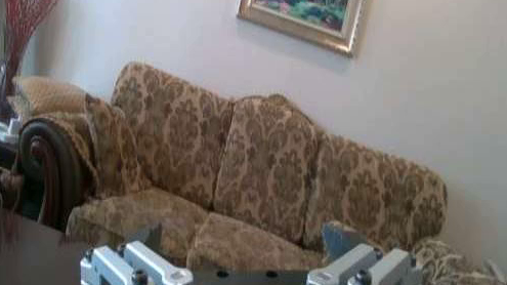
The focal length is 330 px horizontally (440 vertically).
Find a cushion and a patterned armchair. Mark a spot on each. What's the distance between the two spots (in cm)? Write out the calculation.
Cushion: pixel (263, 178), depth ≈ 196.6 cm
Patterned armchair: pixel (241, 178), depth ≈ 197.7 cm
Offset in the image plane ≈ 13.2 cm
Depth offset = 197.7 - 196.6 = 1.1 cm
Straight-line distance = √(offset in the image plane² + depth offset²) = √(13.2² + 1.1²) = 13.2 cm
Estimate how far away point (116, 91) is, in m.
2.08
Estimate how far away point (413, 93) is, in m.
2.20
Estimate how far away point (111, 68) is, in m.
2.42
